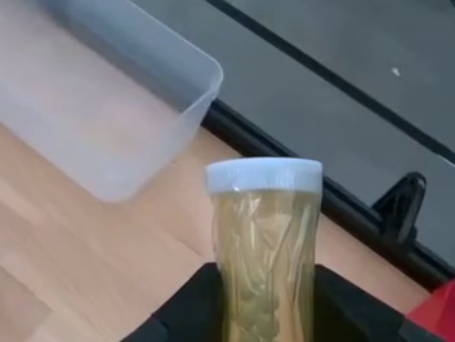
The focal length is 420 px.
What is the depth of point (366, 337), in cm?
6.9
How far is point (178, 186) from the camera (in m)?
0.334
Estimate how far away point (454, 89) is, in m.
1.651
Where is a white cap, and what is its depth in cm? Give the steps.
Pixel: (285, 173)
Edges: (206, 175), (321, 175)
Span in pixels = 321 - 206 = 115 px
Physical span ~ 2.7 cm
Distance = focal length * physical span / span in pixels = 420 * 2.7 / 115 = 9.9 cm
